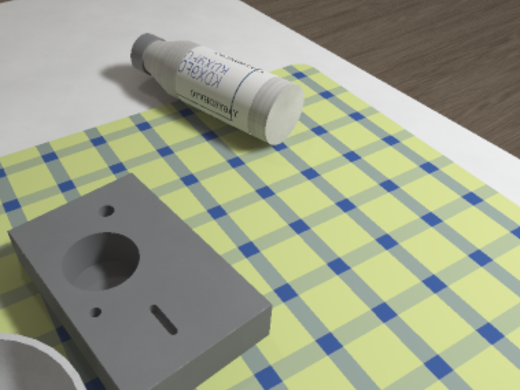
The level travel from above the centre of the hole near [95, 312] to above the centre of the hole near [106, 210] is 7 cm.
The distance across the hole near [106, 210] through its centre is 1 cm.
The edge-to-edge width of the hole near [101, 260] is 4 cm.
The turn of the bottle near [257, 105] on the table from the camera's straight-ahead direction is 54 degrees.
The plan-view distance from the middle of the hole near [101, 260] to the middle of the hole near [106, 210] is 4 cm.
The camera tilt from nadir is 48 degrees.
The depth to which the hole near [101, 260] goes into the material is 2 cm.
